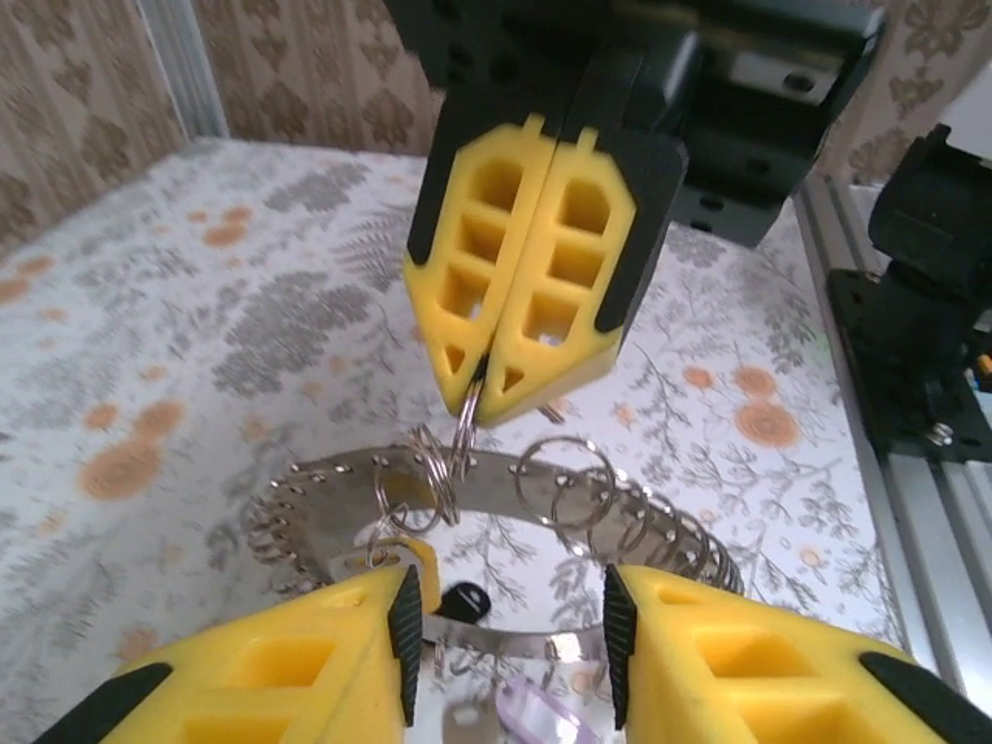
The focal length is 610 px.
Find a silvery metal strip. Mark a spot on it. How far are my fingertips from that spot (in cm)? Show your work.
Where the fingertips would meet: pixel (512, 593), depth ≈ 9.4 cm
Silvery metal strip: pixel (166, 34), depth ≈ 70.8 cm
Forward = object depth - fingertip depth = 70.8 - 9.4 = 61.4 cm
Right of the fingertips ≈ -39.9 cm
Down from the fingertips ≈ -43.5 cm
Distance = sqrt(forward^2 + right^2 + down^2) = sqrt(61.4^2 + (-39.9)^2 + (-43.5)^2) = 85.2 cm
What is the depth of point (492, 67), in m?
0.13
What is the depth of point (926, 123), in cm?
60.4
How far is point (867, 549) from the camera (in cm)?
31.9
